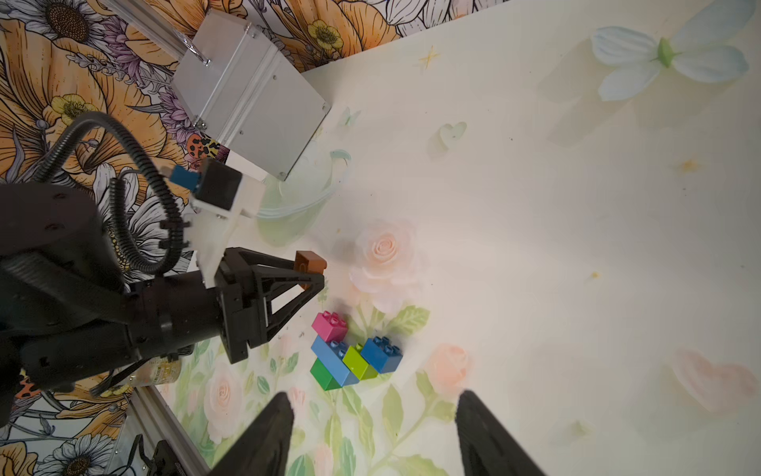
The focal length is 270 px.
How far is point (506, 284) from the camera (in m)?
0.269
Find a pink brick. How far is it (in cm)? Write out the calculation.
Position in the image: (331, 328)
Edges: (317, 314), (343, 339)
Size in pixels = √((343 - 317)² + (339 - 314)²) = 36 px
True size ≈ 4.4 cm
Distance from the camera = focal length · true size / size in pixels = 270 · 4.4 / 36 = 33.0 cm
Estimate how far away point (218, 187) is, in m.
0.221
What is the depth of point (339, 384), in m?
0.322
